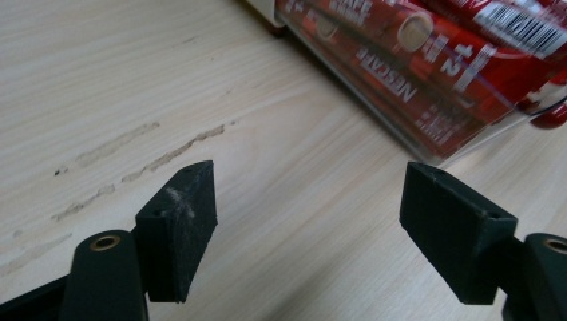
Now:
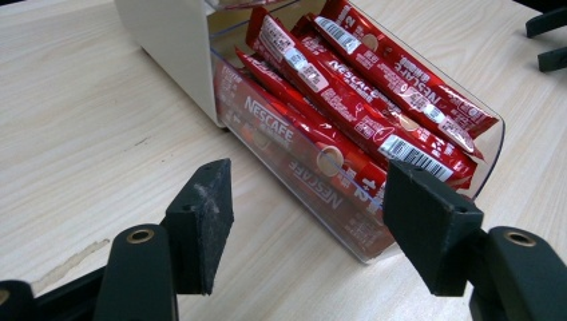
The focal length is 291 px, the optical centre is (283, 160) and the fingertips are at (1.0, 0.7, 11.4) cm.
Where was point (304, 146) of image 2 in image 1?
[384, 17]
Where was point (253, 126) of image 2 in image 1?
[319, 10]
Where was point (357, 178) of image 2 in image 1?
[449, 46]
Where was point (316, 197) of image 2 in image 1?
[384, 90]
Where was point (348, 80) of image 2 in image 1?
out of view
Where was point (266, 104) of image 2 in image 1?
out of view
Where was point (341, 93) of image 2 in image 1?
out of view
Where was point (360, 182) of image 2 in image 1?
[452, 51]
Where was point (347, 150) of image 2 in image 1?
[437, 17]
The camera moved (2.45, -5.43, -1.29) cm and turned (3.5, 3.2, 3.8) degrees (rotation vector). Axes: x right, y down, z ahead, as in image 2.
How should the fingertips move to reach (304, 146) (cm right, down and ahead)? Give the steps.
Same point in image 1: (384, 17)
Lens distortion: small
Without the rotation = (384, 17) rotated by (-3.5, -3.2, -3.8) degrees = (355, 35)
Shift in y = 35 - 146 = -111 px
Pixels from centre = 35 - 160 = -125 px
Depth = (focal length * move down - pixels from centre * move ahead) / shift = (291 * (-5.43) - (-125) * (-1.29)) / (-111) = (-1580.13 - 161.25) / (-111) = -1741.38 / (-111) = 15.7 cm
Right of the camera = (x - centre x) * depth / focal length = (304 - 283) * 15.7 / 291 = 1.1 cm
Down from the camera = (y - centre y) * depth / focal length = (146 - 160) * 15.7 / 291 = -0.8 cm
From the fingertips = (right, down, depth) - fingertips = (1.1, -0.8, 15.7) - (1.0, 0.7, 11.4) = (0.1, -1.5, 4.3) cm
Between the fingers? no
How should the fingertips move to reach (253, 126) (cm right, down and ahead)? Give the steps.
Same point in image 1: (319, 10)
Lens distortion: small
Without the rotation = (319, 10) rotated by (-3.5, -3.2, -3.8) degrees = (293, 31)
Shift in y = 31 - 126 = -95 px
Pixels from centre = 31 - 160 = -129 px
Depth = (focal length * move down - pixels from centre * move ahead) / shift = (291 * (-5.43) - (-129) * (-1.29)) / (-95) = (-1580.13 - 166.41) / (-95) = -1746.54 / (-95) = 18.4 cm
Right of the camera = (x - centre x) * depth / focal length = (253 - 283) * 18.4 / 291 = -1.9 cm
Down from the camera = (y - centre y) * depth / focal length = (126 - 160) * 18.4 / 291 = -2.1 cm
From the fingertips = (right, down, depth) - fingertips = (-1.9, -2.1, 18.4) - (1.0, 0.7, 11.4) = (-2.9, -2.8, 7.0) cm
Between the fingers? no
